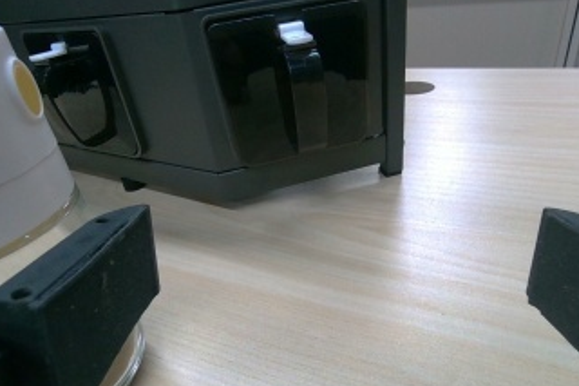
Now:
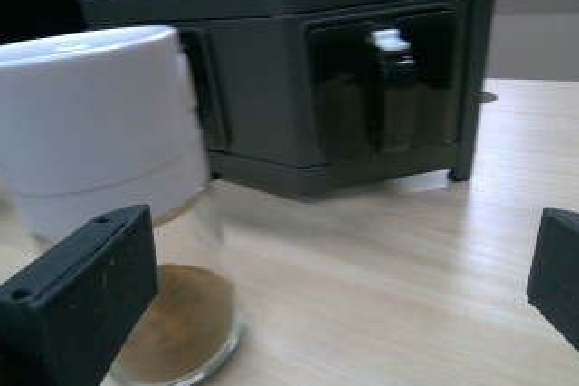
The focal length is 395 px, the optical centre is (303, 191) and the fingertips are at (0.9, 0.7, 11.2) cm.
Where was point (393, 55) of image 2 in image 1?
[298, 49]
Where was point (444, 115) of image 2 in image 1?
[365, 108]
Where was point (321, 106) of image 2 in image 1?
[232, 105]
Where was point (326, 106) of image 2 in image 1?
[239, 105]
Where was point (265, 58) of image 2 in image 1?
[168, 58]
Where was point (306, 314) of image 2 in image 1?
[220, 336]
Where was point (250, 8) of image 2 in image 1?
[147, 2]
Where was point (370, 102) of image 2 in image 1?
[284, 98]
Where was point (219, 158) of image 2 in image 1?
[140, 166]
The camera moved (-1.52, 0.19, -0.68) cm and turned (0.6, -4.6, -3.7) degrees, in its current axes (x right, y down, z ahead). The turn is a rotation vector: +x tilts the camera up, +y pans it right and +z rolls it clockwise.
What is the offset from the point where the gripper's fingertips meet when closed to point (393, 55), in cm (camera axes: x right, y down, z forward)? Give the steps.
Same point in image 1: (298, 49)
Lens distortion: small
Corrected for the turn = (298, 49) rotated by (-0.6, 4.6, 3.7) degrees = (339, 54)
Shift in x = 339 - 393 = -54 px
Pixels from centre = 339 - 303 = 36 px
Depth = (focal length * move right - pixels from centre * move ahead) / shift = (395 * (-1.52) - 36 * (-0.68)) / (-54) = (-600.4 - (-24.48)) / (-54) = -575.92 / (-54) = 10.7 cm
Right of the camera = (x - centre x) * depth / focal length = (393 - 303) * 10.7 / 395 = 2.4 cm
Down from the camera = (y - centre y) * depth / focal length = (55 - 191) * 10.7 / 395 = -3.7 cm
Offset = (right, down, depth) - fingertips = (2.4, -3.7, 10.7) - (0.9, 0.7, 11.2) = (1.5, -4.4, -0.5) cm
Between the fingers? no
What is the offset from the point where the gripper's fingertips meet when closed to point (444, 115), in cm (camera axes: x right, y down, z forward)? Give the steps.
Same point in image 1: (365, 108)
Lens distortion: small
Corrected for the turn = (365, 108) rotated by (-0.6, 4.6, 3.7) degrees = (403, 116)
Shift in x = 403 - 444 = -41 px
Pixels from centre = 403 - 303 = 100 px
Depth = (focal length * move right - pixels from centre * move ahead) / shift = (395 * (-1.52) - 100 * (-0.68)) / (-41) = (-600.4 - (-68)) / (-41) = -532.4 / (-41) = 13.0 cm
Right of the camera = (x - centre x) * depth / focal length = (444 - 303) * 13.0 / 395 = 4.6 cm
Down from the camera = (y - centre y) * depth / focal length = (115 - 191) * 13.0 / 395 = -2.5 cm
Offset = (right, down, depth) - fingertips = (4.6, -2.5, 13.0) - (0.9, 0.7, 11.2) = (3.7, -3.2, 1.8) cm
Between the fingers? no
